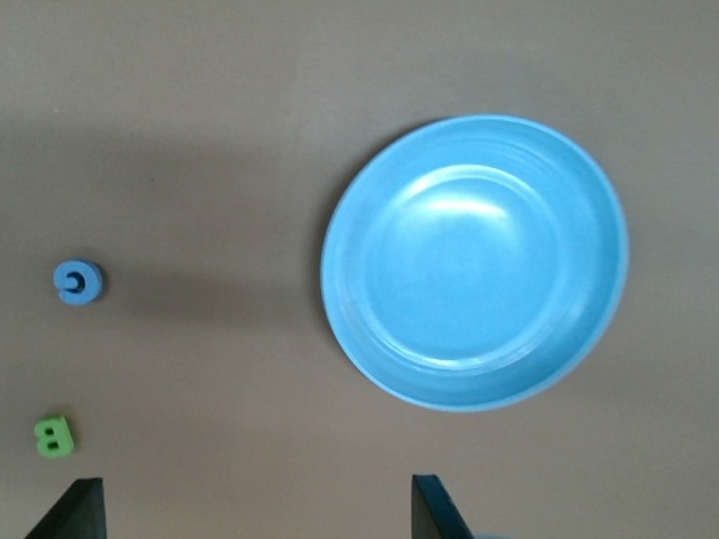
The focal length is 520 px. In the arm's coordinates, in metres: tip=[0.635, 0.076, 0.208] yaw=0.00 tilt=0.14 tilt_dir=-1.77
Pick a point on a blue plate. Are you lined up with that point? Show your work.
Blue plate: at (475, 254)
Spot straight below the gripper: (281, 305)
Offset right in the picture ≈ 0.133 m
Offset up in the picture ≈ 0.036 m
Picture right, in the arm's axes = (cos(yaw), sin(yaw)) = (cos(0.00), sin(0.00)) = (1.000, 0.000)
Picture up, in the arm's axes = (-sin(yaw), cos(yaw)) = (0.000, 1.000)
Move = offset right × picture right + offset up × picture up = 0.133 × (1.000, 0.000) + 0.036 × (0.000, 1.000) = (0.133, 0.036) m
Goal = tip + move = (0.635, 0.076) + (0.133, 0.036) = (0.768, 0.112) m
Length of the move = √(0.133² + 0.036²) = 0.138 m
Lined up (within 0.02 m)? 0.138 ≥ 0.02, so no
